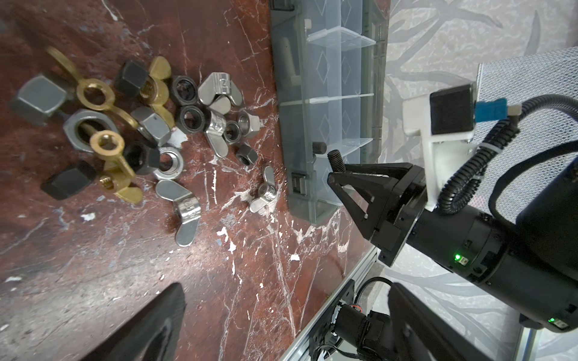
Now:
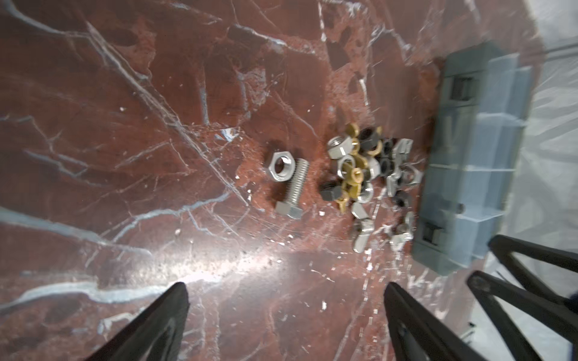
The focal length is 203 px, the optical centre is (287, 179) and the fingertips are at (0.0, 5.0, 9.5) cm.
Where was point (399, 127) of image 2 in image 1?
[211, 58]
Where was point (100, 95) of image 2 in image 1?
out of view
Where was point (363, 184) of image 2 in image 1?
[143, 153]
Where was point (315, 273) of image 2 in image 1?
[123, 299]
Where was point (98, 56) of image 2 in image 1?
out of view
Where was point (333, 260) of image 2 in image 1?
[157, 267]
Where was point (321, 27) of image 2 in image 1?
out of view
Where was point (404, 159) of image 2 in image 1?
[233, 103]
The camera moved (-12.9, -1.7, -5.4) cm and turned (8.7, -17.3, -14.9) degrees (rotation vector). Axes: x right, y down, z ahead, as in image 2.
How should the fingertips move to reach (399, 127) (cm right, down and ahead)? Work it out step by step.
Same point in image 1: (211, 58)
Lens distortion: small
With the camera's turn undone = (211, 58) rotated by (-8.7, 17.3, 14.9) degrees = (304, 94)
Disparity in x = 304 - 399 = -95 px
Pixels from centre = 304 - 287 = 17 px
Depth = (focal length · move right - pixels from centre · move ahead) / disparity = (203 · (-12.9) - 17 · (-5.4)) / (-95) = (-2618.7 - (-91.8)) / (-95) = -2526.9 / (-95) = 26.6 cm
Right of the camera ≈ 14.8 cm
Down from the camera ≈ -6.4 cm
From the fingertips = (right, down, depth) - fingertips = (14.8, -6.4, 26.6) - (0.0, 5.0, 9.5) = (14.8, -11.4, 17.1) cm
Is that point where the fingertips would close? no
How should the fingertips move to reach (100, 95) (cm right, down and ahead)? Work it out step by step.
Same point in image 1: out of view, so can't triangulate
Depth ≈ 11.7 cm
Right of the camera ≈ -10.8 cm
Down from the camera ≈ -4.6 cm
From the fingertips = (right, down, depth) - fingertips = (-10.8, -4.6, 11.7) - (0.0, 5.0, 9.5) = (-10.8, -9.6, 2.2) cm
Is that point where the fingertips would close? no
